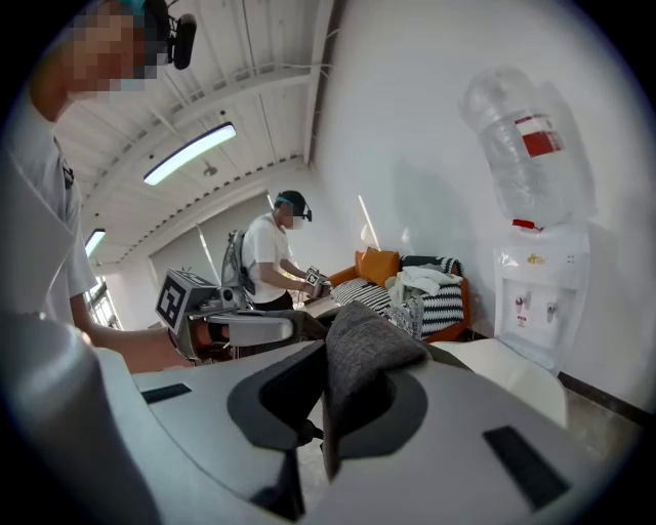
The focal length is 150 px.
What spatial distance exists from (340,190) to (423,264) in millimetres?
1635

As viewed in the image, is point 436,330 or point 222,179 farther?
point 222,179

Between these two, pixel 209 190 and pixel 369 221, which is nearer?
pixel 369 221

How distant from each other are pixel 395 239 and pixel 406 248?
160 millimetres

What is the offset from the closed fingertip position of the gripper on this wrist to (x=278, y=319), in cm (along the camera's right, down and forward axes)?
(-5.5, 1.1, 6.2)

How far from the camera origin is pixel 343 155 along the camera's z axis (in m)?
1.604

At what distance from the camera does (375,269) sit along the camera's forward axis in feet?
5.111

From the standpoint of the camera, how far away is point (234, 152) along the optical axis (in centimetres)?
182.8

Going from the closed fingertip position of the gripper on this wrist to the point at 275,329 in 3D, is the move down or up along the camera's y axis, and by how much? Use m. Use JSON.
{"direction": "down", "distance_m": 0.022}

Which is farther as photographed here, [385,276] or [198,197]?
[198,197]

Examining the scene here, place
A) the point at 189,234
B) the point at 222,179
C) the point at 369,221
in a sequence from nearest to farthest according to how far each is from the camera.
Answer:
the point at 369,221 → the point at 222,179 → the point at 189,234

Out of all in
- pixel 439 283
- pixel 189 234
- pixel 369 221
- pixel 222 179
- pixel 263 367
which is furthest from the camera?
pixel 189 234

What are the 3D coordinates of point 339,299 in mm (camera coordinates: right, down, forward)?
(94, 417, 1748)

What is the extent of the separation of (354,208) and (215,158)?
2224mm

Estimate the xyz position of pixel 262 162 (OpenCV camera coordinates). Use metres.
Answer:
(-1.288, -1.902, 2.456)

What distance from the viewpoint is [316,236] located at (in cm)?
291.6

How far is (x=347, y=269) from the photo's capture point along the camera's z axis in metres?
2.298

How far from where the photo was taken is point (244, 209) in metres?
2.855

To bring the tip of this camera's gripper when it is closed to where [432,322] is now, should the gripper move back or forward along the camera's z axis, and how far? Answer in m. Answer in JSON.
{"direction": "forward", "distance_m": 0.574}

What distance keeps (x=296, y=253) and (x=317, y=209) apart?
942mm

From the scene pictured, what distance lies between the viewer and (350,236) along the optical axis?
2.570 meters

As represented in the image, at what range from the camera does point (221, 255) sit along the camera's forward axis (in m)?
2.813

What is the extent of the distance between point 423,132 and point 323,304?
2712mm

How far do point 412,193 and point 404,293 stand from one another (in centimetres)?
69.8

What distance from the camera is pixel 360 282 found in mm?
1970

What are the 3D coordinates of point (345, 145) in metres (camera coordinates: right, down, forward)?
(0.158, -1.313, 1.459)

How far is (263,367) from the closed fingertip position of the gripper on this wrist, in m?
0.052
